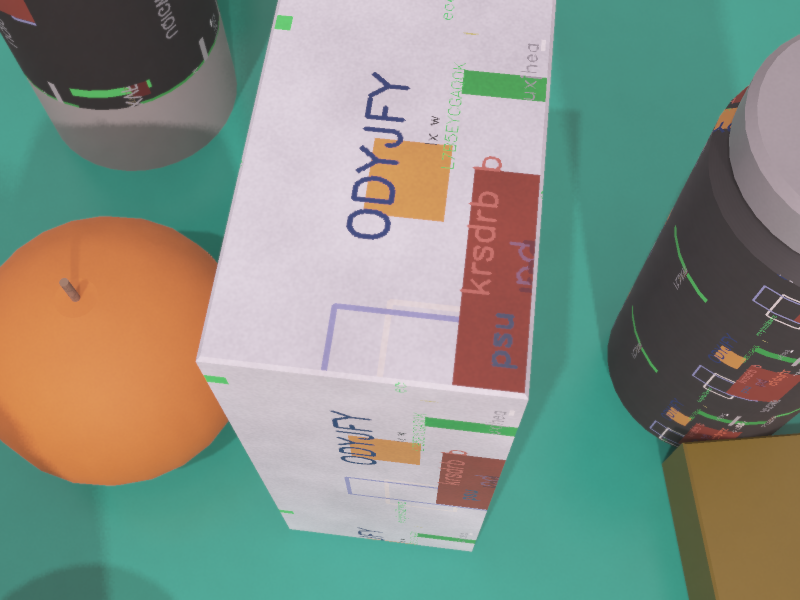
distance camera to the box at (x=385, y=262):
17.8 centimeters
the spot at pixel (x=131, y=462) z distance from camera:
27.1 centimeters
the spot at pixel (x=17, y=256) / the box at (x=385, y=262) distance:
14.9 centimeters
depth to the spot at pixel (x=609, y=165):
37.0 centimeters
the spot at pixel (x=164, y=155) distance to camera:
36.5 centimeters
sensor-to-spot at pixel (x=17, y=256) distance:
27.7 centimeters
